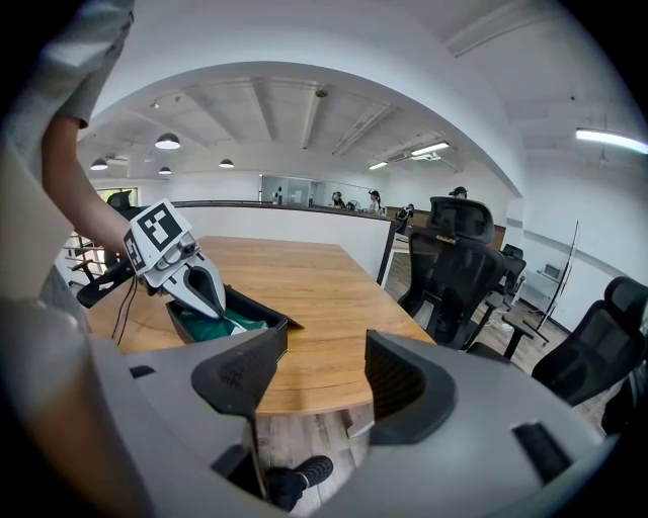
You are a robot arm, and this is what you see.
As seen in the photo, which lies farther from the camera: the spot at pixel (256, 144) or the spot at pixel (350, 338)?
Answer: spot at pixel (256, 144)
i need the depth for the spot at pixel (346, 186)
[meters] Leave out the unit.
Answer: 5.90
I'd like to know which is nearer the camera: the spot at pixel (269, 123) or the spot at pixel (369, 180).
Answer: spot at pixel (269, 123)
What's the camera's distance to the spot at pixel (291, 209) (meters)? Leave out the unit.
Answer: 1.05
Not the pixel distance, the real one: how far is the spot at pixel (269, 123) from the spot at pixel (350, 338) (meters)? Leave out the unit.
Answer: 5.94
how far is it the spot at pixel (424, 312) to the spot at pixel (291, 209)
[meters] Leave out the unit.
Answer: 1.08
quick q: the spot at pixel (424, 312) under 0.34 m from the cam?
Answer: No
